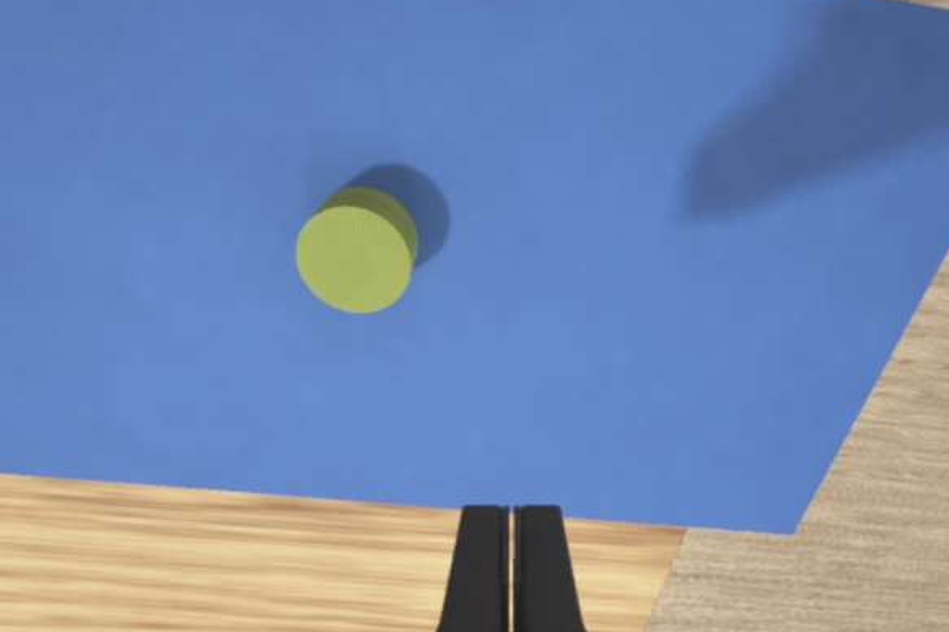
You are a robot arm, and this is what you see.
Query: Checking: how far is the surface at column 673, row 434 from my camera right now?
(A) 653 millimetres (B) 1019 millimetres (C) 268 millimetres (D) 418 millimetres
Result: (C)
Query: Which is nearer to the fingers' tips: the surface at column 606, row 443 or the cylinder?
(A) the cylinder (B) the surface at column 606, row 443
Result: (A)
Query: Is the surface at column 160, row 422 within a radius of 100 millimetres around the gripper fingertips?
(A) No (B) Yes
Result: (A)
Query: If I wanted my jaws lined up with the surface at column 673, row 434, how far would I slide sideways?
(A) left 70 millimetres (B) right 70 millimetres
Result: (B)
